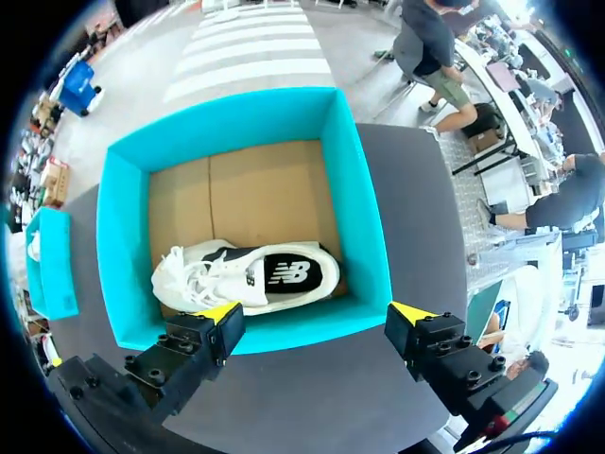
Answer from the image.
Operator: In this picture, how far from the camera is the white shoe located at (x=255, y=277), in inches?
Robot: 8.3
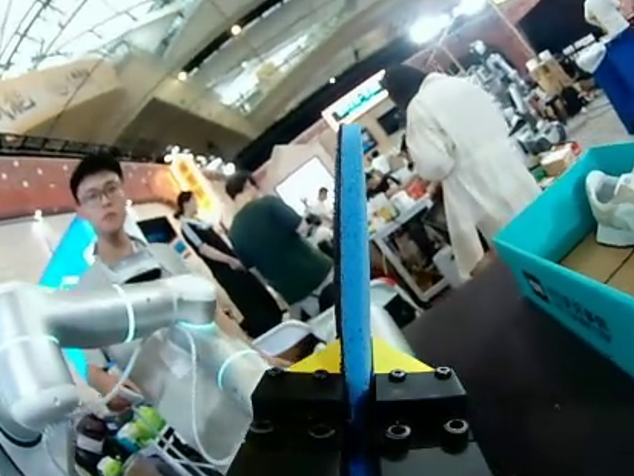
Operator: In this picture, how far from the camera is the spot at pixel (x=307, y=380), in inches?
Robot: 3.4
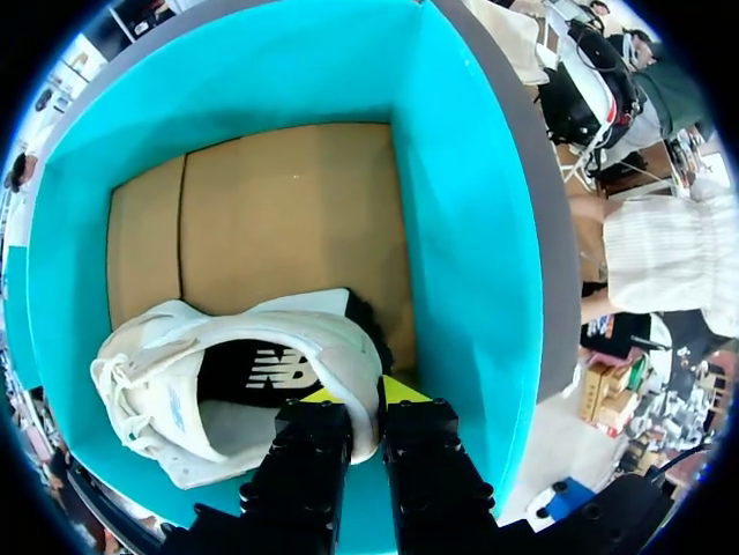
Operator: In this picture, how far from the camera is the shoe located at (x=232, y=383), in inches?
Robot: 5.2
